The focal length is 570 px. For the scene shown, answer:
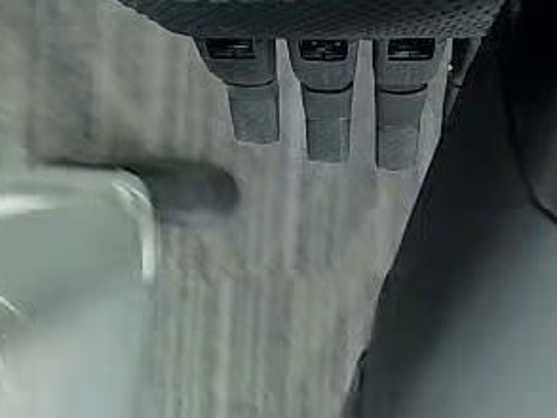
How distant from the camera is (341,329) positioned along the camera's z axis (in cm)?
67.1

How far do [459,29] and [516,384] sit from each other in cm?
6.3

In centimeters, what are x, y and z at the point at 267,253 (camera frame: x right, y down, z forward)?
(-1.1, 4.7, 63.9)

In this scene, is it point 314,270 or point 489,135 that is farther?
point 314,270

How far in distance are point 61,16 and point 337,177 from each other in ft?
1.036

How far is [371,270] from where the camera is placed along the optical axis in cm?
66.5

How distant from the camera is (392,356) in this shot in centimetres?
7.3

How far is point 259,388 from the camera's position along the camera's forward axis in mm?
667

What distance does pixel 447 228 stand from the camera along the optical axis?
61 mm

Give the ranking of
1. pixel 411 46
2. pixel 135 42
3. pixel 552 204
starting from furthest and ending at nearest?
pixel 135 42 → pixel 411 46 → pixel 552 204

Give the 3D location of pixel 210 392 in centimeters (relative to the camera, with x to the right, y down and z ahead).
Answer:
(-6.9, 19.2, 65.7)

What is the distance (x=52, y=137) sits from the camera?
59.2 centimetres

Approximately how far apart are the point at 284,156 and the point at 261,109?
447 mm

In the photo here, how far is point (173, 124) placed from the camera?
0.600 meters

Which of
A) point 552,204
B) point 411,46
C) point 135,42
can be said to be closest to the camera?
point 552,204

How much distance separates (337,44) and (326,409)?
0.617m

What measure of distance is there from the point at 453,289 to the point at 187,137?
0.559 metres

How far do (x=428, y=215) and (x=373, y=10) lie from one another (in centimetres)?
4.6

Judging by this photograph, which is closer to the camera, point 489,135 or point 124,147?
point 489,135

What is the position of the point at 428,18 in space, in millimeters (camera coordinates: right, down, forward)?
(26, -33, 94)

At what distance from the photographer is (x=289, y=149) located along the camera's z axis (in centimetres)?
62.1

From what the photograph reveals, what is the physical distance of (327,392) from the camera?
2.240ft
